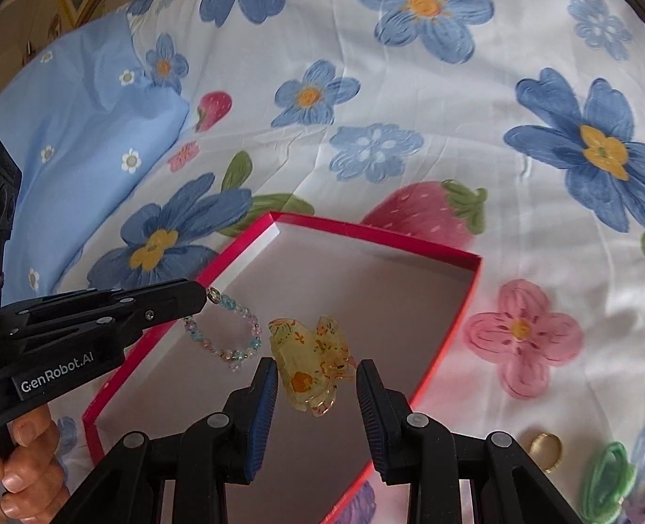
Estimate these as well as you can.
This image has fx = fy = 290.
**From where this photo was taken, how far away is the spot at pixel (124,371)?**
Around 20 centimeters.

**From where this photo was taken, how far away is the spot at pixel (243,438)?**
Looks like 7 centimeters.

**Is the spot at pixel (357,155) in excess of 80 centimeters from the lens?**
no

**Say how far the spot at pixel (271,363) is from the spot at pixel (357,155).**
Best guess: 28 centimeters.

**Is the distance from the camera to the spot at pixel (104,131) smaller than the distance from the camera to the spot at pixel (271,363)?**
no

